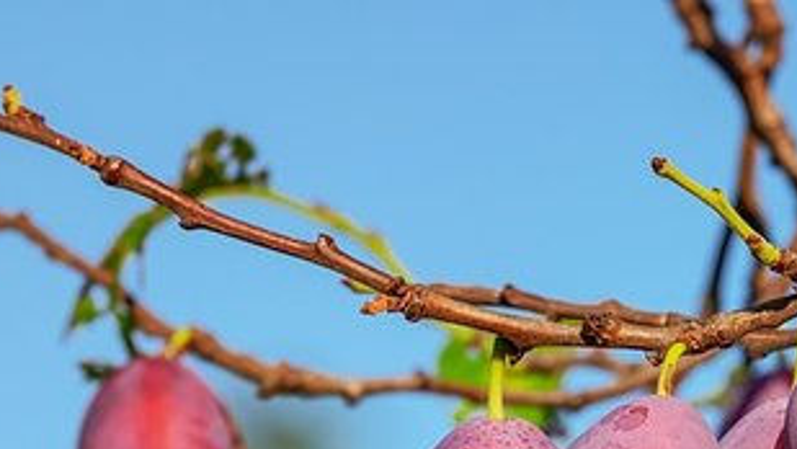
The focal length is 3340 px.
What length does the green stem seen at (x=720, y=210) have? Estimated 3.0 centimeters.
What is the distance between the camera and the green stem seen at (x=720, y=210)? Approximately 63.6 centimeters.
